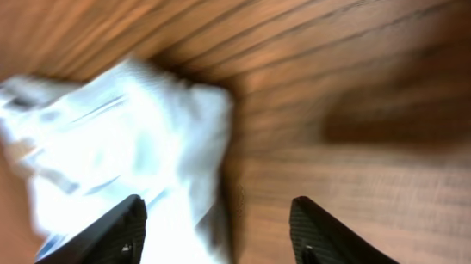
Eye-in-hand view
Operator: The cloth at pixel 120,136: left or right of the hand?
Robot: left
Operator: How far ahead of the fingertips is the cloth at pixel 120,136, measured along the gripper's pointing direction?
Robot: 0.060 m
